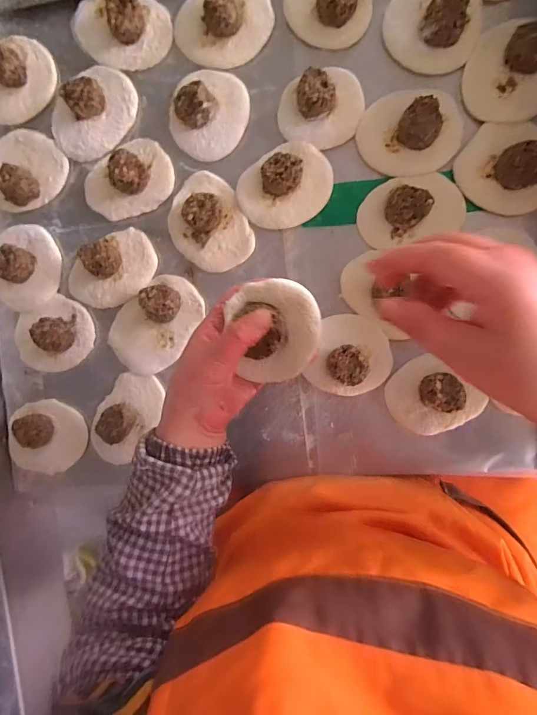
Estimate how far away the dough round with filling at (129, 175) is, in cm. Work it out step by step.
Edge pixels: (84, 180), (175, 180)
Actual size ≈ 9.7 cm
Apparent size = 175 − 84 = 91 px
Focal length ≈ 400 px
Distance from the camera = focal length × actual size ÷ apparent size = 400 × 9.7 ÷ 91 = 42.6 cm
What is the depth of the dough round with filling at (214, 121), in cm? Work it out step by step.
Edge pixels: (209, 69), (209, 162)
Actual size ≈ 9.5 cm
Apparent size = 162 − 69 = 93 px
Distance from the camera = focal length × actual size ÷ apparent size = 400 × 9.5 ÷ 93 = 40.9 cm
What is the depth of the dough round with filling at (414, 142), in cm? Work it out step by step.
Edge pixels: (355, 133), (463, 133)
Actual size ≈ 10.3 cm
Apparent size = 463 − 355 = 108 px
Distance from the camera = focal length × actual size ÷ apparent size = 400 × 10.3 ÷ 108 = 38.1 cm
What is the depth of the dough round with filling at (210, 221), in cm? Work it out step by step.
Edge pixels: (189, 177), (234, 268)
Actual size ≈ 10.7 cm
Apparent size = √((234 − 189)² + (268 − 177)²) = 102 px
Distance from the camera = focal length × actual size ÷ apparent size = 400 × 10.7 ÷ 102 = 42.0 cm
